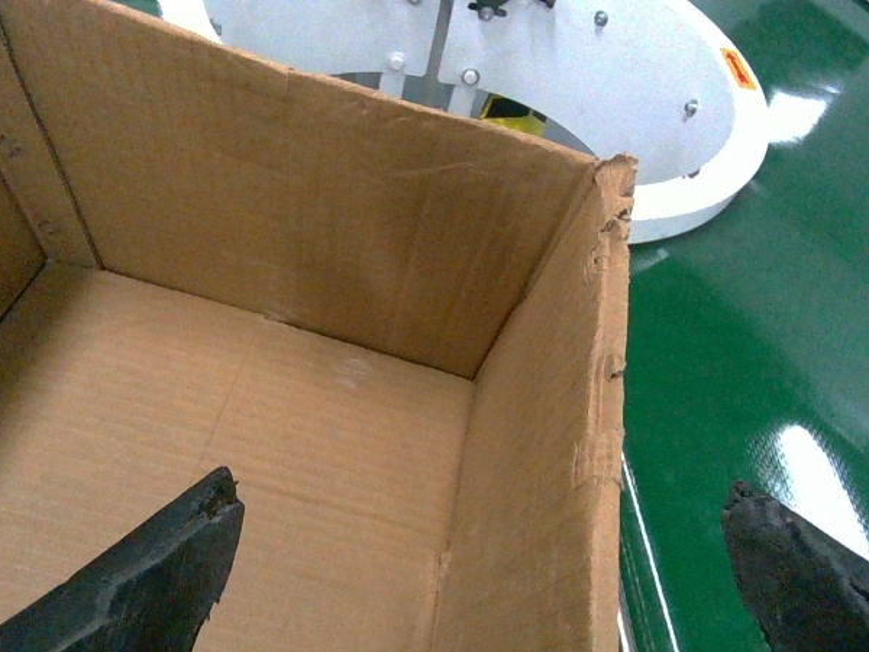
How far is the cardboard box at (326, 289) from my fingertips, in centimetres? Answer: 24.8
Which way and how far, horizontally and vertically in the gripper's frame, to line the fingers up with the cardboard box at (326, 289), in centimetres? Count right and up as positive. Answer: -7.0, -6.2
